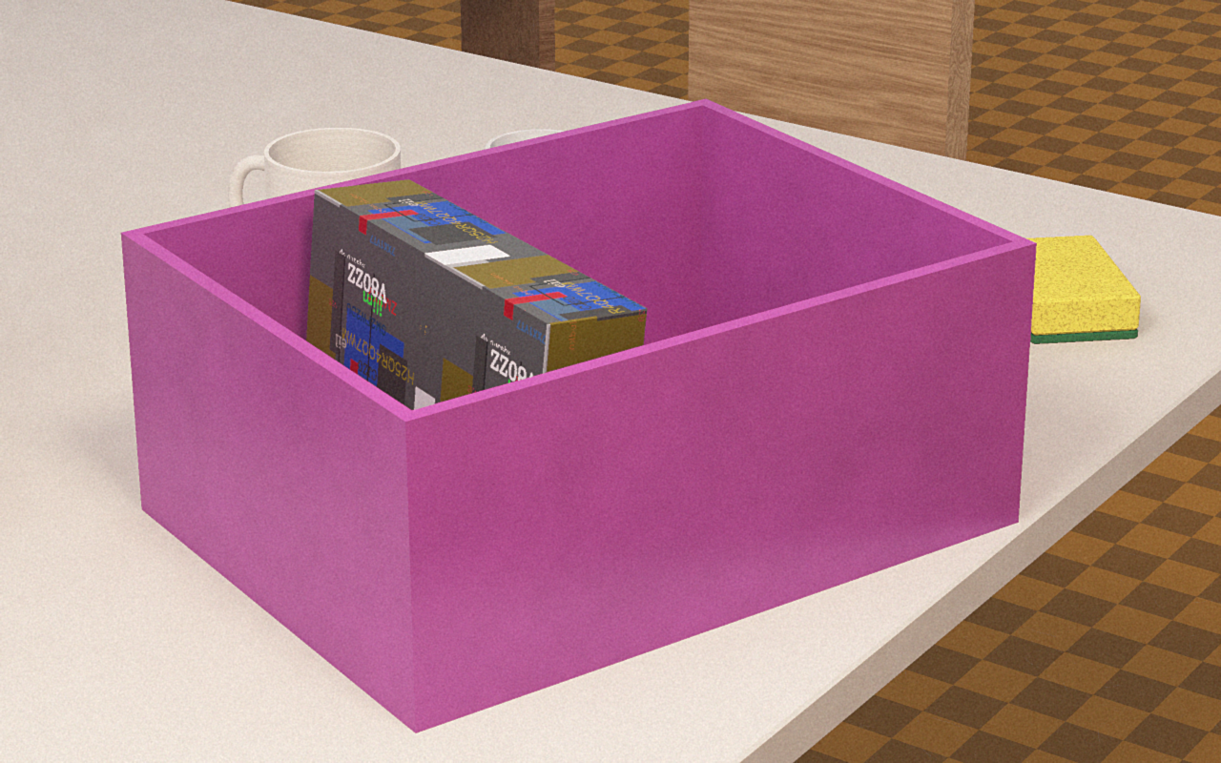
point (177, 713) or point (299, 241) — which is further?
point (299, 241)

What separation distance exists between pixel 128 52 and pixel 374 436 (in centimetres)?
113.0

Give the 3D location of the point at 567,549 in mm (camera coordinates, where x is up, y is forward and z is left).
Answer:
(-84, 1427, 22)

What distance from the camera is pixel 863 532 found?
154.8cm

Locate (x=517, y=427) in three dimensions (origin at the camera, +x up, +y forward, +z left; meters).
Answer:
(-0.022, 1.382, 0.045)

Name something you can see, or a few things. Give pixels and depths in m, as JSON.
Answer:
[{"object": "sponge", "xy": [1081, 294], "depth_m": 1.848}]

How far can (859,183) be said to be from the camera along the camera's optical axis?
1652mm

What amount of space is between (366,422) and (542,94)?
3.206 feet

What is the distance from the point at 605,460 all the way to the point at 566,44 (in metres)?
3.26

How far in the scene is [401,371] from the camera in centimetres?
154.6

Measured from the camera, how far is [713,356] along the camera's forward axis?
1440mm

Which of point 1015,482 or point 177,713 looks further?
point 1015,482

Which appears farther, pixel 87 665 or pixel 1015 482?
pixel 1015 482

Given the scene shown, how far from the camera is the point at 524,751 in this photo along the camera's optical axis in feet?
4.58

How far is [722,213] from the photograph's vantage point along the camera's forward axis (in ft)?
5.82

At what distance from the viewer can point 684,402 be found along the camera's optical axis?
1.44 m

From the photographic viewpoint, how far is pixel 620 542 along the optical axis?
1447mm

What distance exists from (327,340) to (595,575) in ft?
0.83
